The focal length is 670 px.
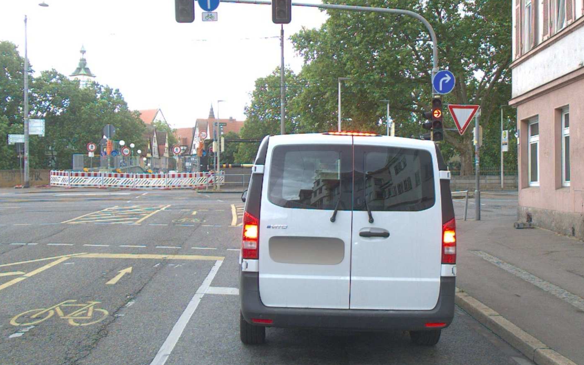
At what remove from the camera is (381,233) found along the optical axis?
212 inches

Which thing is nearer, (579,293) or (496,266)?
(579,293)

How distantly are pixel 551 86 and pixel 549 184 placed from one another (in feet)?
7.69

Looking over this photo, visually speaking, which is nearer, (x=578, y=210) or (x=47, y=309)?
(x=47, y=309)

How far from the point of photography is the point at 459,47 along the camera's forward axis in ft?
137

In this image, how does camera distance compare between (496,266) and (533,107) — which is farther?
(533,107)

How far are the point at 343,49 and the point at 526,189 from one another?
1077 inches

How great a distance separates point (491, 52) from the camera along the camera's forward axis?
49.0 m

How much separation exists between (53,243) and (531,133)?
12.9 m

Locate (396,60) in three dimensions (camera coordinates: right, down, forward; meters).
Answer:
(6.56, -7.29, 42.01)

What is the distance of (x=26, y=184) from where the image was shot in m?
46.0

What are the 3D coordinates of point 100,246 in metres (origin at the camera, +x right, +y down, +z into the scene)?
(-3.71, 1.18, 13.14)

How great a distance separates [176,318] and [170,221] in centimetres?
1229

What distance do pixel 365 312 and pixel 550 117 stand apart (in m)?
12.8

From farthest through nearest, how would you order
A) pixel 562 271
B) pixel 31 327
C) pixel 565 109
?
1. pixel 565 109
2. pixel 562 271
3. pixel 31 327

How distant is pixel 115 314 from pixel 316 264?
3041mm

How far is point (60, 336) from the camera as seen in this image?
6.47 m

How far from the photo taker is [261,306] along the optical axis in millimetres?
5355

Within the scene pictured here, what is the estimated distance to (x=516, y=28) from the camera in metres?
19.3

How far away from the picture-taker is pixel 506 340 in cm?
654

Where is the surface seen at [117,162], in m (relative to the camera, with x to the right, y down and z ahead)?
(-12.99, -1.37, 50.45)

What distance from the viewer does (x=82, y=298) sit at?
8.35 metres

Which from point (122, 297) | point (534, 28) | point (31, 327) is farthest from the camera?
point (534, 28)
